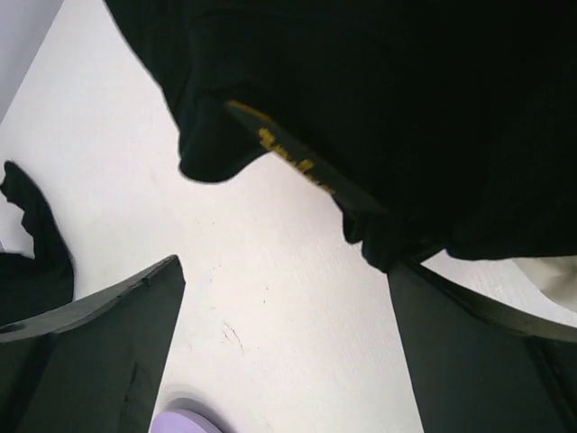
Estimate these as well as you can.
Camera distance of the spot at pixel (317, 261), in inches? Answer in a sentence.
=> By my estimate, the spot at pixel (317, 261) is 12.6 in from the camera.
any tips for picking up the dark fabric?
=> Pinch a loose fold or edge and lift slowly so it doesn't slip or snag.
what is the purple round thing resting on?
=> the white surface
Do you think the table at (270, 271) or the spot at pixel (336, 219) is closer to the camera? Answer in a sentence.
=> Out of the table at (270, 271) and the spot at pixel (336, 219), closest to the camera is the spot at pixel (336, 219).
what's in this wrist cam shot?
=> Two dark gripper fingers over a white surface, with dark fabric bearing a yellow-marked strip at the top, another dark piece at the left and part of a round purple object at the bottom.
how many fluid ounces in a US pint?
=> There are 16 US fluid ounces in a US pint.
